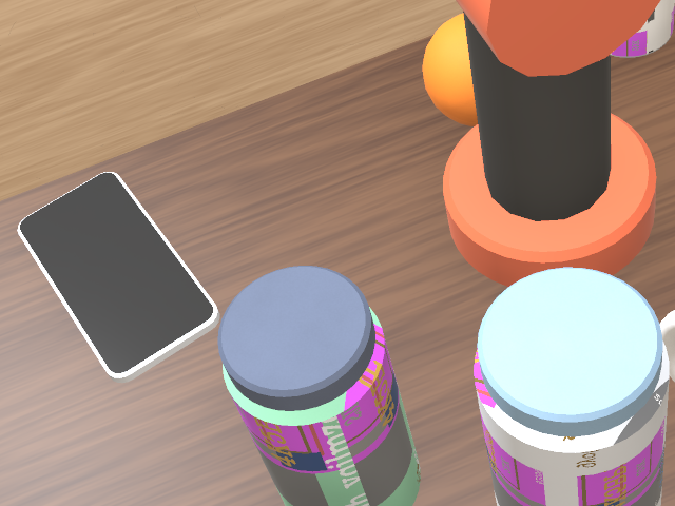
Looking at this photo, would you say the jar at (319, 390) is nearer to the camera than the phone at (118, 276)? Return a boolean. true
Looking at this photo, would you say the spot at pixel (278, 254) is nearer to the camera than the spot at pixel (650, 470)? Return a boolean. false
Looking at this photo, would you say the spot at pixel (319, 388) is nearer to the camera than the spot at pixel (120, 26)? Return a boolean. true
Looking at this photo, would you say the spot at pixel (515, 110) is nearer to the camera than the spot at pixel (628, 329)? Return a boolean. false
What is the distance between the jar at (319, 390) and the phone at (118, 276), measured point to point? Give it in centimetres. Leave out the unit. 25.7
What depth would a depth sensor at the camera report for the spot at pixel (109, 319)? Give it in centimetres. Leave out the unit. 68.2
